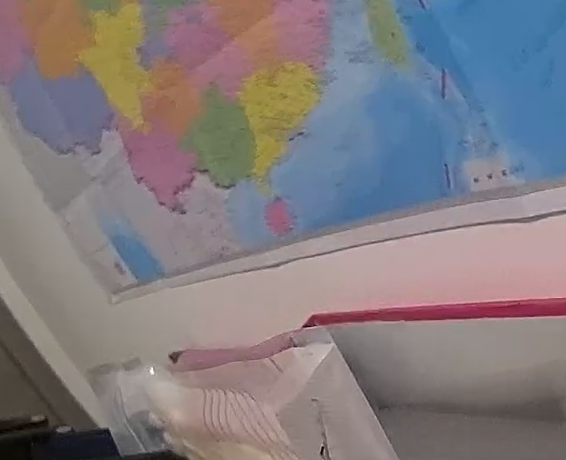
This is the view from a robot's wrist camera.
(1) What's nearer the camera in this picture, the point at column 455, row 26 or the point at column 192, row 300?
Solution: the point at column 455, row 26
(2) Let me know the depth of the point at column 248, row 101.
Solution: 363 millimeters
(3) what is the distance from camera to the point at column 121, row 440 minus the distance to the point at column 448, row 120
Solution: -77 millimeters
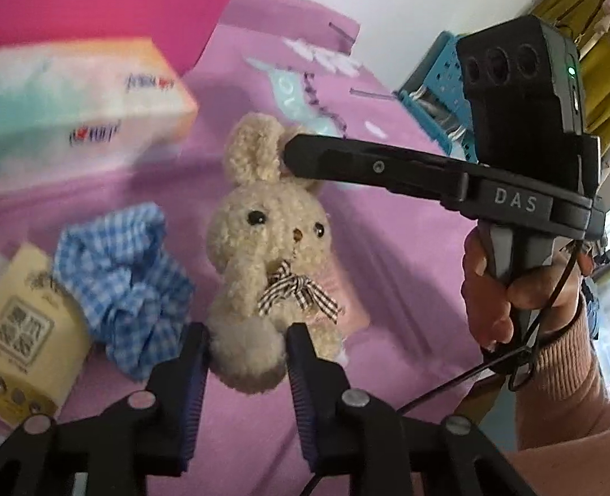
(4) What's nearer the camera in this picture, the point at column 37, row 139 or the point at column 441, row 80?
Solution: the point at column 37, row 139
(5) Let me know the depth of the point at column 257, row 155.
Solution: 146 millimeters
